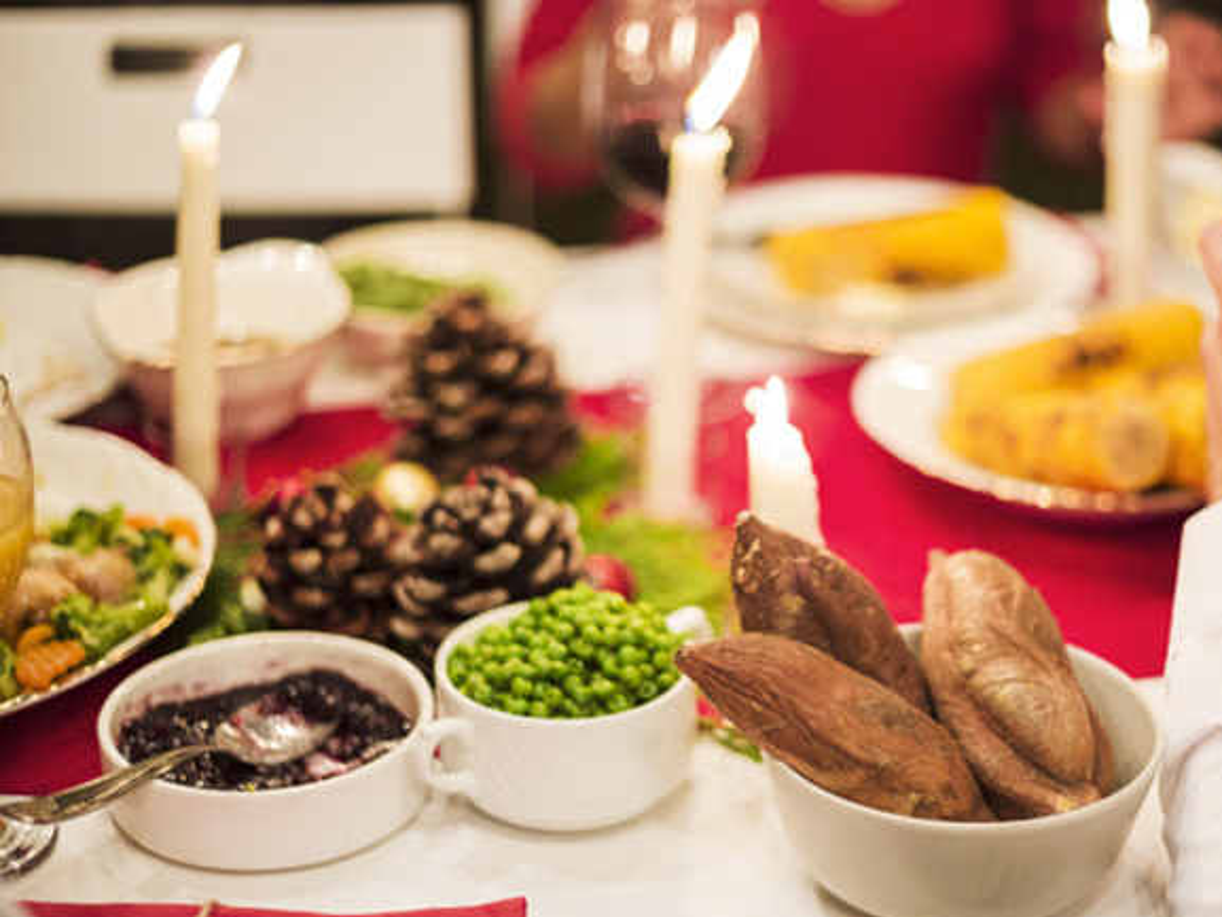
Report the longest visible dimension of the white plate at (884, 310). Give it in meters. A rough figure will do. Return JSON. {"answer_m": 0.25}
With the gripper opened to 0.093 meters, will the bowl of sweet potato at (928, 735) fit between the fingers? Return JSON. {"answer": false}
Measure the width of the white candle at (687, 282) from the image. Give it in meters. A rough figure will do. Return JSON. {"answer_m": 0.02}
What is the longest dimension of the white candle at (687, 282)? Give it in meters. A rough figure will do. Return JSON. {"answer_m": 0.26}
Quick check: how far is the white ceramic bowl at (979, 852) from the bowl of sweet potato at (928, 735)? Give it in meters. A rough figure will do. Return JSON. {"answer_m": 0.05}
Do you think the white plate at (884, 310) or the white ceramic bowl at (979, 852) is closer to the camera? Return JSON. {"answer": "white ceramic bowl"}
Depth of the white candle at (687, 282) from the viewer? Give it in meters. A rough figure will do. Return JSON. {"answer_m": 1.26}
